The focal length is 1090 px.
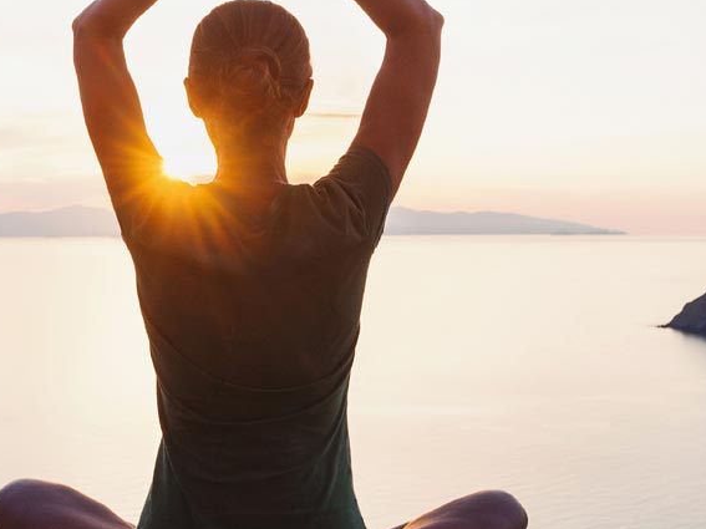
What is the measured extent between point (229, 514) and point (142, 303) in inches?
21.4

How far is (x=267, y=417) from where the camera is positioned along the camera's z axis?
8.37ft

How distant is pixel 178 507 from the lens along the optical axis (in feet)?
8.61

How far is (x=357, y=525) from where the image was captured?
9.04ft

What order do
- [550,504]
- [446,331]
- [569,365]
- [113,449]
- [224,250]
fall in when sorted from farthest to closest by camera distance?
[446,331] → [569,365] → [113,449] → [550,504] → [224,250]

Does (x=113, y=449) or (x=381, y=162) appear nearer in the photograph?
(x=381, y=162)

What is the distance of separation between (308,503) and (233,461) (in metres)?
0.22

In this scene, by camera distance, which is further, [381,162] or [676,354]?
[676,354]

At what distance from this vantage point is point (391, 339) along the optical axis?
7382cm

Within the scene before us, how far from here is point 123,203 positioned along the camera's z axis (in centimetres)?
251

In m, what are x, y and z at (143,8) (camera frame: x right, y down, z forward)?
(-0.54, -0.66, 2.74)

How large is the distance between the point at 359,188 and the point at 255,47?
1.33ft

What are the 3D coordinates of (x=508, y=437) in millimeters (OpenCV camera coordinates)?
(5641, 6341, 41023)

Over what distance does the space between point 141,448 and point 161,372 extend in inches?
1436

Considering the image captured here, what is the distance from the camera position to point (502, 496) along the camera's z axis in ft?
11.8

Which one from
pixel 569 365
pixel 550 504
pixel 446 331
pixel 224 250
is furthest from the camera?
pixel 446 331

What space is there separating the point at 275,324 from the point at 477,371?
2250 inches

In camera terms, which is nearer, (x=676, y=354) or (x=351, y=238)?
(x=351, y=238)

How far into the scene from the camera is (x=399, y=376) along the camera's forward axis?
56.6 m

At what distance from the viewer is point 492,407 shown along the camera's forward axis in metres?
47.7

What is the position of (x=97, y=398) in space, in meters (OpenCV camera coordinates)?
(-11.65, 6.15, 49.00)

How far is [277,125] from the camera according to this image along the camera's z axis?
2545mm

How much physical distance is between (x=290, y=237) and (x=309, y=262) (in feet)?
0.24
